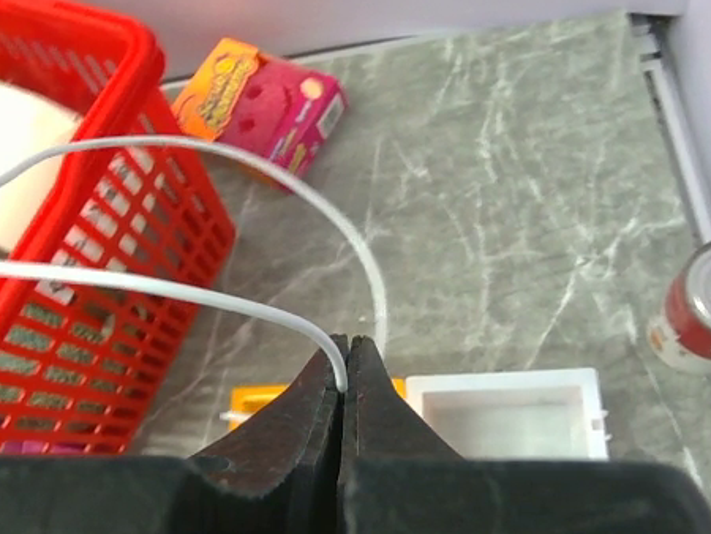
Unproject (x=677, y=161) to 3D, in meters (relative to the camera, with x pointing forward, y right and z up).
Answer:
(0.518, 0.273, 0.089)

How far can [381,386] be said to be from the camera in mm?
108

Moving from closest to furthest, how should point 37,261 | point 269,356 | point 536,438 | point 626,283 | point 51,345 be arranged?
point 37,261, point 51,345, point 536,438, point 626,283, point 269,356

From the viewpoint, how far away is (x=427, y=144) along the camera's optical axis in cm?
55.8

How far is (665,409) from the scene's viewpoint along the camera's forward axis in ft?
1.439

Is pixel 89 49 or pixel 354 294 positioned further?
pixel 354 294

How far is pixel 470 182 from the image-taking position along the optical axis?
53.6 centimetres

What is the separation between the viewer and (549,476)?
0.107ft

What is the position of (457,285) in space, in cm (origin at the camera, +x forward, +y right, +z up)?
(50.5, 8.3, -1.5)

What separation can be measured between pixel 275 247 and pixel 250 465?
48.2 centimetres

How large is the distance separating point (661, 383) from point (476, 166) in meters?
0.229

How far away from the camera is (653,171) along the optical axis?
19.89 inches

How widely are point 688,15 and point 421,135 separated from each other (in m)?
0.262

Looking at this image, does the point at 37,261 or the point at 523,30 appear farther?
the point at 523,30

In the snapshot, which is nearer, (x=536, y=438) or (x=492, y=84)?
(x=536, y=438)

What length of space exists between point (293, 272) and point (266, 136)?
122mm

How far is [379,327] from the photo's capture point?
1.586ft

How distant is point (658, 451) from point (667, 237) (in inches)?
6.52

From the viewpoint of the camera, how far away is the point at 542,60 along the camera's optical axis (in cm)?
56.4

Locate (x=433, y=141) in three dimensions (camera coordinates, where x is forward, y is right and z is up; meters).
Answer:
(0.558, 0.070, 0.113)

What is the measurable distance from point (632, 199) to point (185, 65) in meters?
0.465

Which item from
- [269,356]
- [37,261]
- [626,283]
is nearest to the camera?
[37,261]

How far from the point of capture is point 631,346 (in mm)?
459
